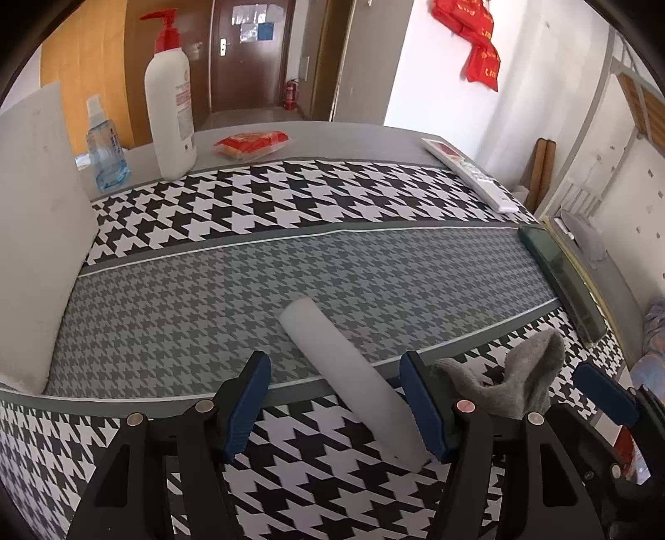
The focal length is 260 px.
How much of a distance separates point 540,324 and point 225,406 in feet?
0.78

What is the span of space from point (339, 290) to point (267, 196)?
0.385ft

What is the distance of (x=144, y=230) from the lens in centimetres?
17.2

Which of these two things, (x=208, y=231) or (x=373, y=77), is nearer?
(x=208, y=231)

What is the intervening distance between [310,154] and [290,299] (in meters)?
0.21

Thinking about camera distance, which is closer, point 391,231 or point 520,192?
point 391,231

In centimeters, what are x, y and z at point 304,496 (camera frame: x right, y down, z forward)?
(-1.4, 9.5, 8.8)

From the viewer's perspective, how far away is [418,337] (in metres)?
0.15

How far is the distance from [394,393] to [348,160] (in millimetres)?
264

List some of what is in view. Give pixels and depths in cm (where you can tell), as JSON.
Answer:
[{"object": "white foam block", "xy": [38, 233]}, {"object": "spray bottle", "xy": [104, 150]}, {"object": "white foam cylinder", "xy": [349, 374], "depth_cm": 12.2}, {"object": "pump bottle", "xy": [171, 108], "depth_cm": 16.0}, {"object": "red snack packet", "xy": [249, 143], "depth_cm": 23.7}]

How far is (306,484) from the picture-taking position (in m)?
0.09

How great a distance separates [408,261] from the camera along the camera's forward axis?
0.19 meters

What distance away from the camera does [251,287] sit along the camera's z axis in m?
0.15

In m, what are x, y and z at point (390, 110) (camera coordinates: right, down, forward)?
(0.275, -0.889, 1.024)

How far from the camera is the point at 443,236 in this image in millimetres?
215

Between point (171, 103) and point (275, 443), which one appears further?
point (171, 103)

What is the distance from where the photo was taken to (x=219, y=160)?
9.87 inches

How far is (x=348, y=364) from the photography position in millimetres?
124
